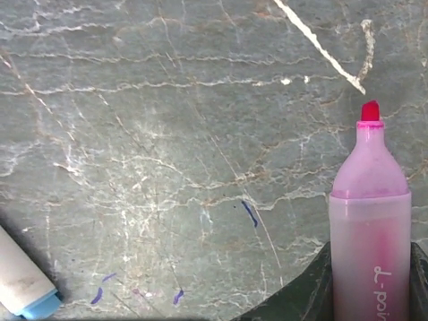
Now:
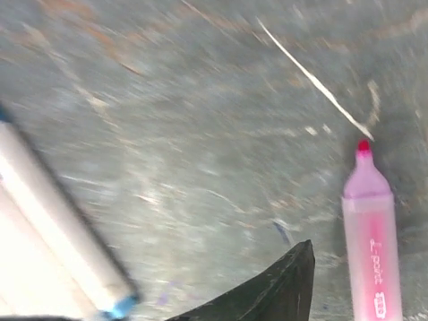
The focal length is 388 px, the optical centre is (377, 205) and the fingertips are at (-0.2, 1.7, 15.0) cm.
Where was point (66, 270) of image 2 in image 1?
out of view
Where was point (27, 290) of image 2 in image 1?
out of view
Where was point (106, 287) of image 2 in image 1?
[12, 283]
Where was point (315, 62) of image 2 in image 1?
out of view
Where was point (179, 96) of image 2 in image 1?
[105, 29]
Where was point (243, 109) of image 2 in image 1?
[195, 50]
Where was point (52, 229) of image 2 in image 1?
out of view
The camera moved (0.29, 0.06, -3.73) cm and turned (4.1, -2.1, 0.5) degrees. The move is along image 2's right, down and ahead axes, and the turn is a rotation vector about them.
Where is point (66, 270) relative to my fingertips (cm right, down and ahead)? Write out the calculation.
Same point in image 1: out of view, so can't triangulate
Depth by eye ≈ 16.0 cm
Right of the camera ≈ -13.0 cm
Down from the camera ≈ 2.7 cm
From the fingertips = (right, down, depth) − fingertips = (-13.0, 2.7, 16.0) − (-0.2, 1.7, 15.0) = (-12.8, 1.0, 1.0) cm
Between the fingers? no
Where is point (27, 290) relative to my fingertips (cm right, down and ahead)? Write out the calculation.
Same point in image 1: out of view, so can't triangulate
Depth by eye ≈ 15.9 cm
Right of the camera ≈ -14.5 cm
Down from the camera ≈ 3.5 cm
From the fingertips = (right, down, depth) − fingertips = (-14.5, 3.5, 15.9) − (-0.2, 1.7, 15.0) = (-14.3, 1.8, 0.9) cm
Between the fingers? no
